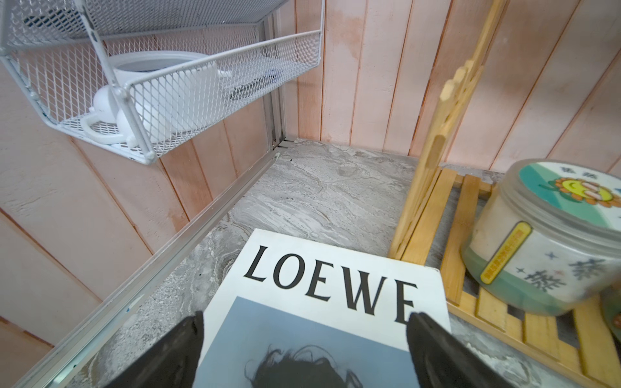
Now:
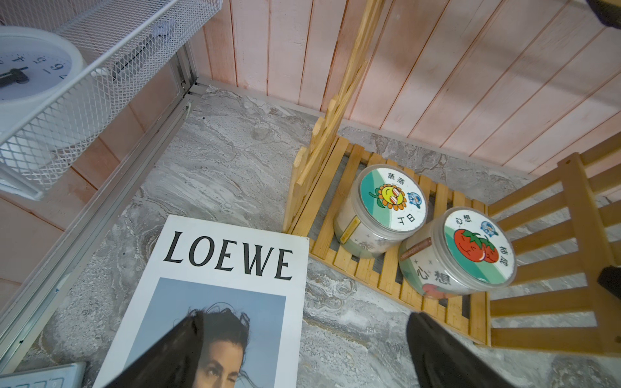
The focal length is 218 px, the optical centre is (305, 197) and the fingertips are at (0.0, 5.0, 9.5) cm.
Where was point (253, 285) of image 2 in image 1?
[363, 327]
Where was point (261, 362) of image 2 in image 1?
out of view
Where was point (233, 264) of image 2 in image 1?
[330, 293]
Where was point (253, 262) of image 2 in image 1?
[358, 294]
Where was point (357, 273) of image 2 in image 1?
[529, 339]
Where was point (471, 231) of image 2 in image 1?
out of view
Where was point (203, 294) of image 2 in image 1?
[289, 329]
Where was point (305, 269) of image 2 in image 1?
[445, 313]
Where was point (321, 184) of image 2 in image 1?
[431, 212]
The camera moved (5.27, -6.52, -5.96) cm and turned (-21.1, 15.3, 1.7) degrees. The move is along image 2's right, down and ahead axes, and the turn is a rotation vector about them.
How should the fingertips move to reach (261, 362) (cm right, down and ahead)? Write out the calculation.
In image 1: out of view, so can't triangulate
Depth ≈ 21.2 cm
Right of the camera ≈ -4.3 cm
Down from the camera ≈ 15.0 cm
From the fingertips = (right, down, depth) - fingertips = (-4.3, 15.0, 21.2) - (0.0, 5.0, 9.5) = (-4.3, 10.0, 11.7) cm
Is that point where the fingertips would close? no
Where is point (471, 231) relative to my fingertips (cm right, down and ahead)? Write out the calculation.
In image 1: out of view, so can't triangulate
Depth ≈ 22.5 cm
Right of the camera ≈ 17.2 cm
Down from the camera ≈ 3.2 cm
From the fingertips = (right, down, depth) - fingertips = (17.2, 3.2, 22.5) - (0.0, 5.0, 9.5) = (17.2, -1.8, 13.0) cm
Is that point where the fingertips would close? no
